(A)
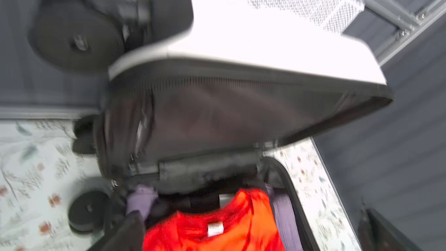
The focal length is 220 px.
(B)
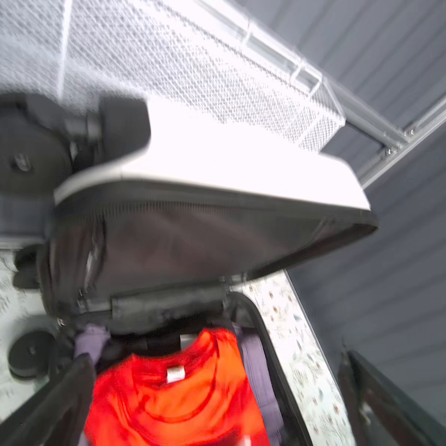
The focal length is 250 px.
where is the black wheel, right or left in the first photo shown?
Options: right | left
left
